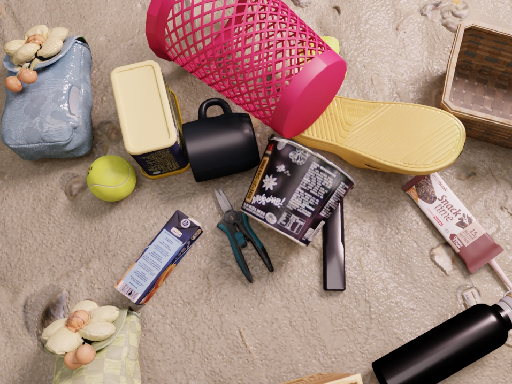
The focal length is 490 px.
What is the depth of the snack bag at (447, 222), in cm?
70.5
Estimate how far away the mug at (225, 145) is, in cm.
70.1
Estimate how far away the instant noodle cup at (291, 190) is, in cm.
66.2
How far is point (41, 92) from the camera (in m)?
0.630
